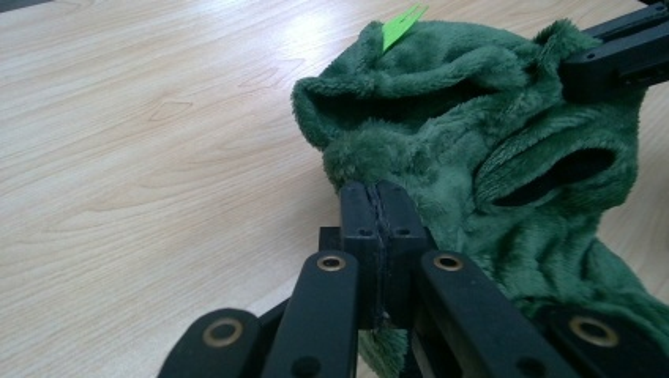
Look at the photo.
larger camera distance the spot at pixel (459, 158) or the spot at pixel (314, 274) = spot at pixel (459, 158)
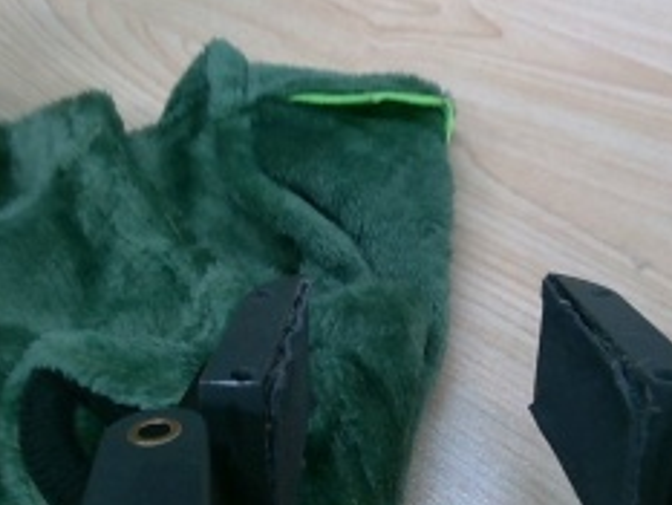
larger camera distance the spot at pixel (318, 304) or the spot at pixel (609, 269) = spot at pixel (609, 269)
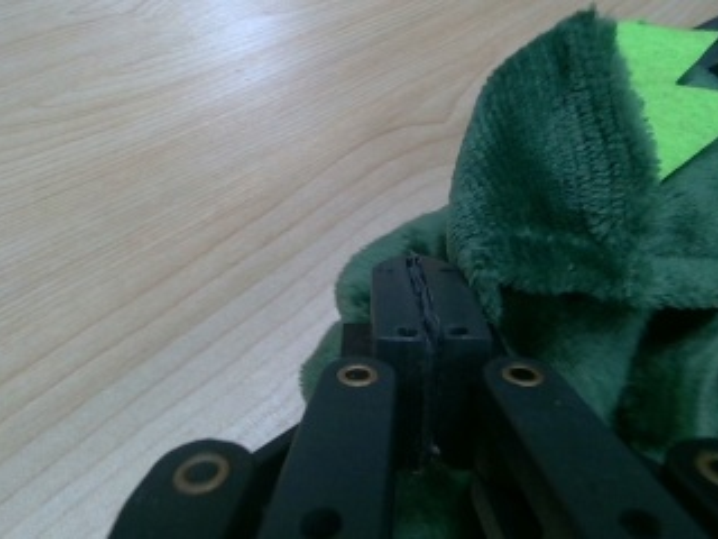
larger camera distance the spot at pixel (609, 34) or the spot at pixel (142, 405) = spot at pixel (142, 405)
